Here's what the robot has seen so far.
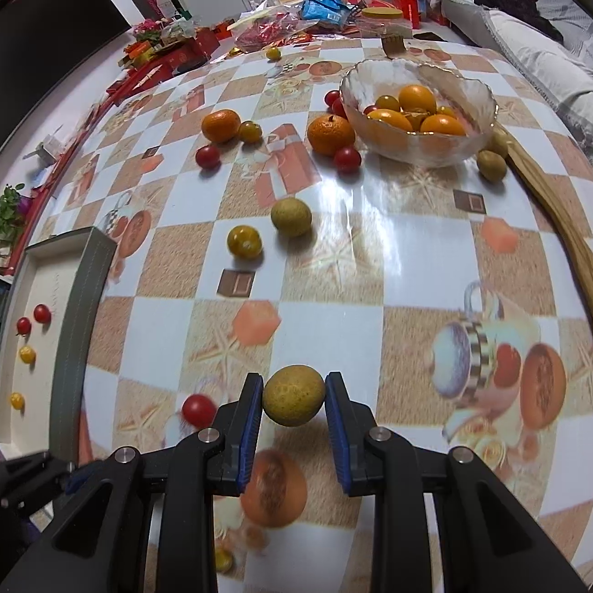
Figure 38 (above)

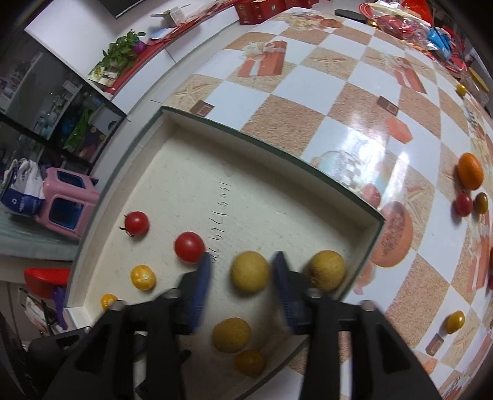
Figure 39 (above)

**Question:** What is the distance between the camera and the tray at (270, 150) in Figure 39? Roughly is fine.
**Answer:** About 12 centimeters

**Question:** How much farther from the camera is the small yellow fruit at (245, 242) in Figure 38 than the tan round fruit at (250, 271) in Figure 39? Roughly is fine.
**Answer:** 6 centimeters

